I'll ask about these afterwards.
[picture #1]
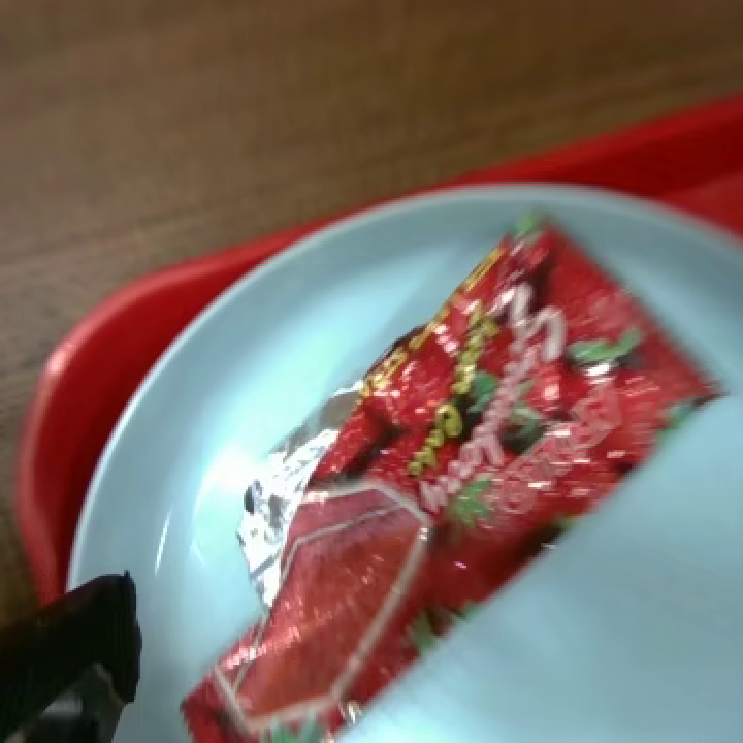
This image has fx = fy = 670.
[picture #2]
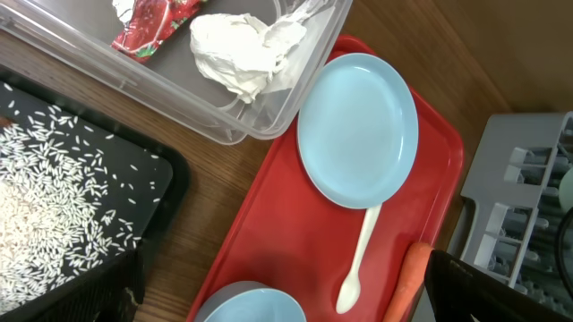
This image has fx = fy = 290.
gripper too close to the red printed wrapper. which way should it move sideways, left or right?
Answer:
Right.
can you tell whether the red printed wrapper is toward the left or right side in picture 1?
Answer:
Right.
